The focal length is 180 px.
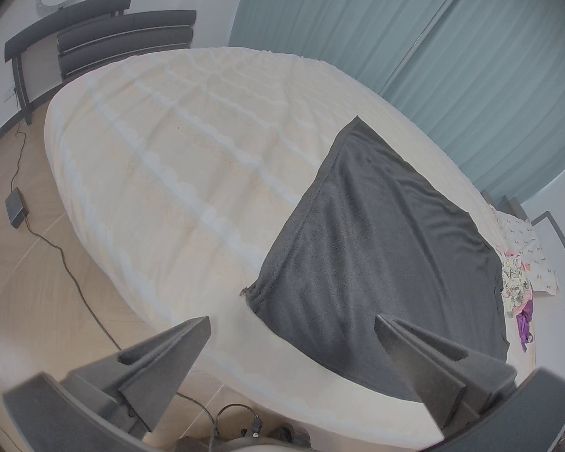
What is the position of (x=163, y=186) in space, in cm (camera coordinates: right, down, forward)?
(-10.4, -3.5, 14.0)

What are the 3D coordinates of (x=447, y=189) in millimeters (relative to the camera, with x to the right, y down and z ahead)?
(524, -120, 435)

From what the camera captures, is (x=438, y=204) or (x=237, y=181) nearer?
(x=237, y=181)

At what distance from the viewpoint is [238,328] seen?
109mm

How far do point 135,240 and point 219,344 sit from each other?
9.9 centimetres

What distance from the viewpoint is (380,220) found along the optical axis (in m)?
0.204

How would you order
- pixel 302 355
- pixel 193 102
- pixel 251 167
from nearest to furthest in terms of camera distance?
pixel 302 355
pixel 251 167
pixel 193 102

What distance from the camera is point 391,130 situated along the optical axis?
0.493 meters

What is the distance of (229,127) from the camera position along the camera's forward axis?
0.676 feet

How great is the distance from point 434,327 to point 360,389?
0.126 m

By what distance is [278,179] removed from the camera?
18.9cm

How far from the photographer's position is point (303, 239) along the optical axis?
15.8cm

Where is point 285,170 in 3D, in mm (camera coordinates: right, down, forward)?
(4, -63, 200)

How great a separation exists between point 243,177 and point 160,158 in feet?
0.281

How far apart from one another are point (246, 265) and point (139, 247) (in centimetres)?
8.4

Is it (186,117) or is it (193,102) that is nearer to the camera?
(186,117)

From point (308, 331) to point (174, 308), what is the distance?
0.312 feet

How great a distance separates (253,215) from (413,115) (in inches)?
66.44

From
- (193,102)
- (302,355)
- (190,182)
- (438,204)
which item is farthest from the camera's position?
(438,204)

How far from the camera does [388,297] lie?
14.9 centimetres

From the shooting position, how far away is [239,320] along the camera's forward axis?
0.112 meters

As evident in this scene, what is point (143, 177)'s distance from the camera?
0.451ft

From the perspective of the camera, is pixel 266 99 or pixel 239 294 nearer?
pixel 239 294
